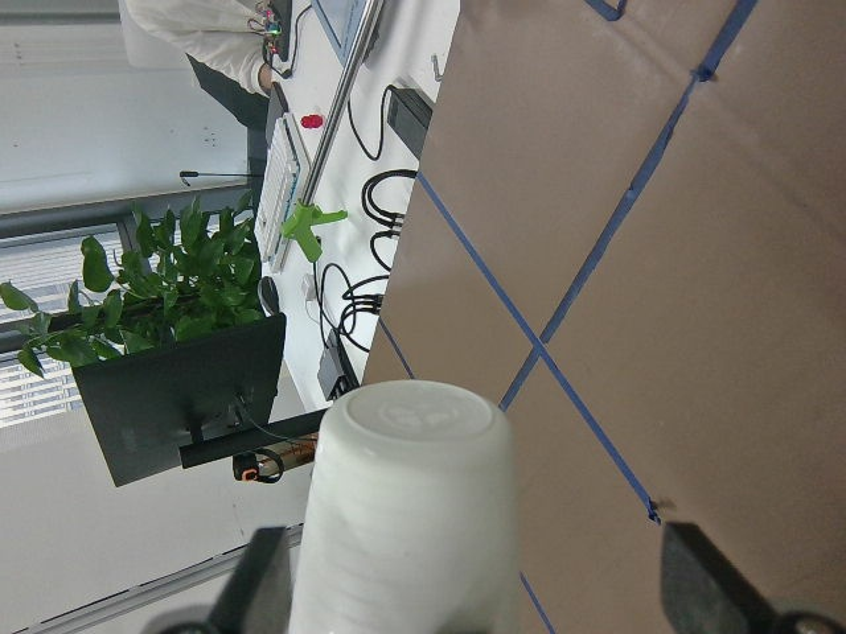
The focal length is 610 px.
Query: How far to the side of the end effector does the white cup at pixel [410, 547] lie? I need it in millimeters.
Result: left: 16 millimetres
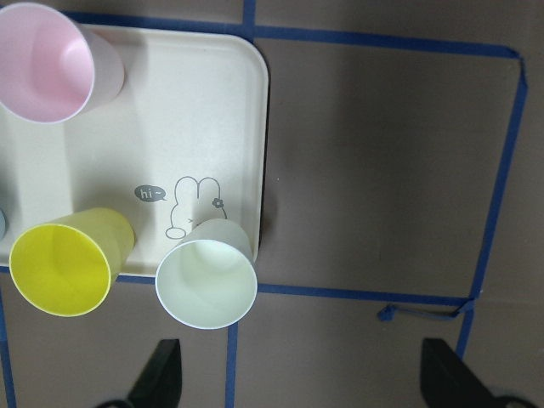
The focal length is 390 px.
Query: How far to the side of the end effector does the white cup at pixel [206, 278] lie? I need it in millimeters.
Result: left: 77 millimetres
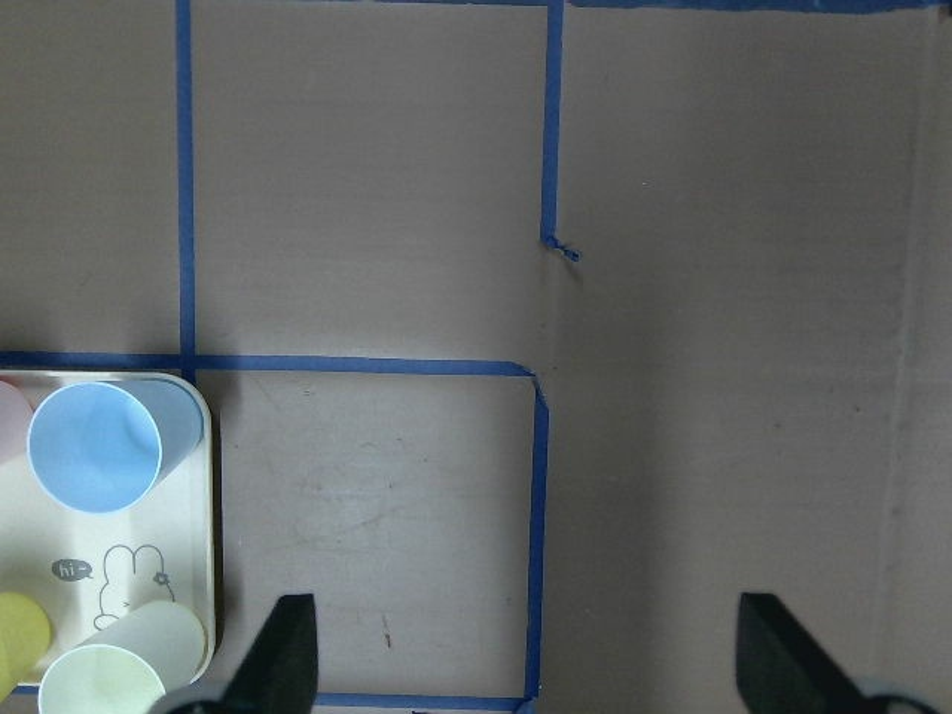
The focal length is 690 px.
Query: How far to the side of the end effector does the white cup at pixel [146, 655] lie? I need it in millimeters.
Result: left: 212 millimetres
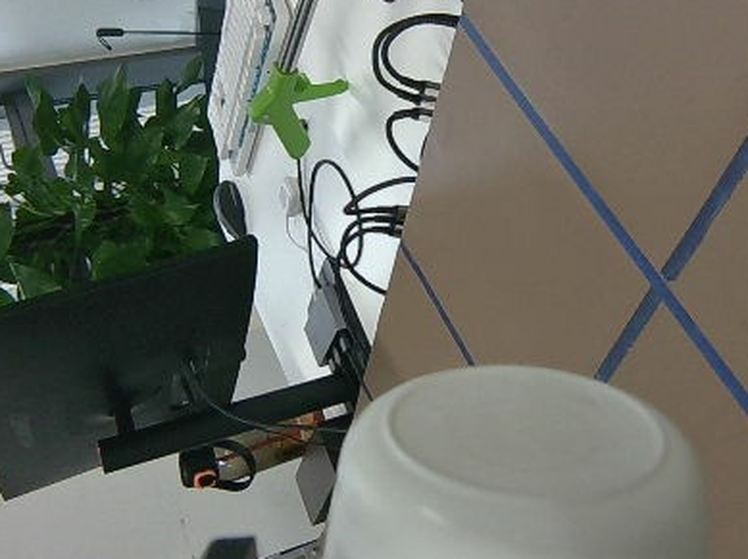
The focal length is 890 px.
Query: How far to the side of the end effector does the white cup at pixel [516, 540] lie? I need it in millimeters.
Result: left: 4 millimetres
